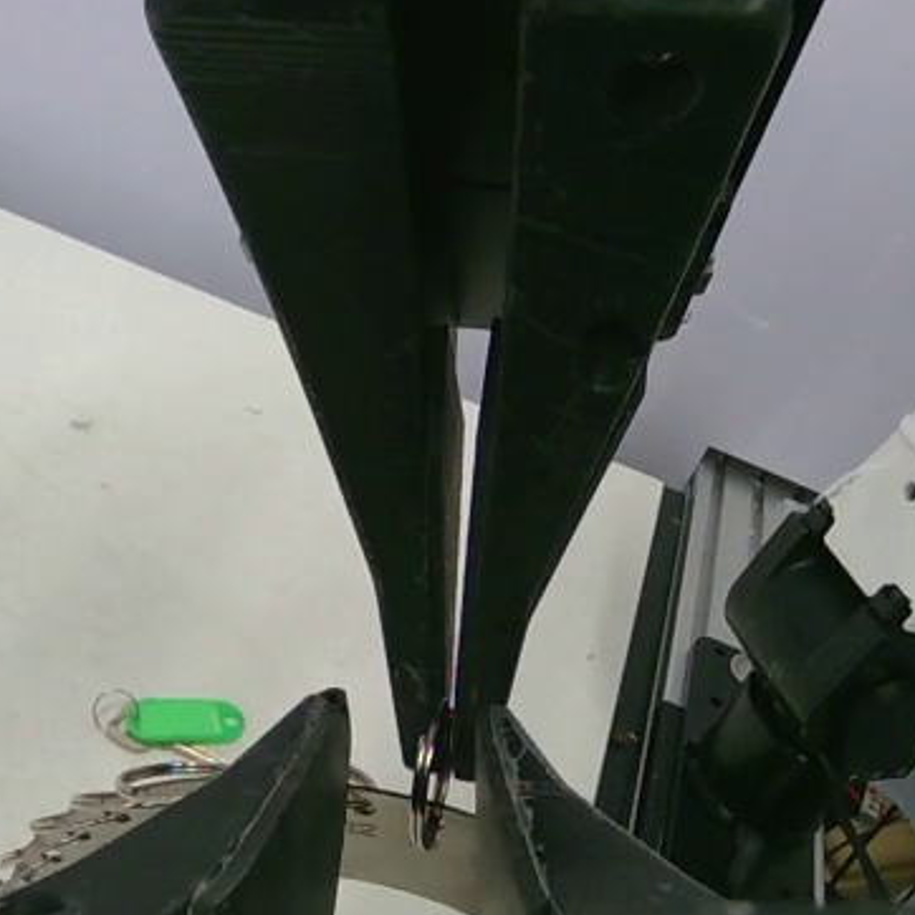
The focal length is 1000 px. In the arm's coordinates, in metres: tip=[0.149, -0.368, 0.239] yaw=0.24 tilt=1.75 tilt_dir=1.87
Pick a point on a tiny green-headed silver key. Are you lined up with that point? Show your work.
Tiny green-headed silver key: at (178, 721)
Where the gripper would land if it went straight down: (406, 722)
Gap right in the picture ≈ -0.048 m
Gap up in the picture ≈ 0.178 m
Picture right, in the arm's axes = (cos(yaw), sin(yaw)) = (cos(0.24), sin(0.24)) = (0.971, 0.238)
Picture up, in the arm's axes = (-sin(yaw), cos(yaw)) = (-0.238, 0.971)
Move = gap right × picture right + gap up × picture up = -0.048 × (0.971, 0.238) + 0.178 × (-0.238, 0.971) = (-0.089, 0.161) m
Target = tip + move = (0.149, -0.368) + (-0.089, 0.161) = (0.060, -0.207) m
Distance to move = √((-0.089)² + 0.161²) = 0.184 m
Lined up (within 0.02 m)? 0.184 ≥ 0.02, so no
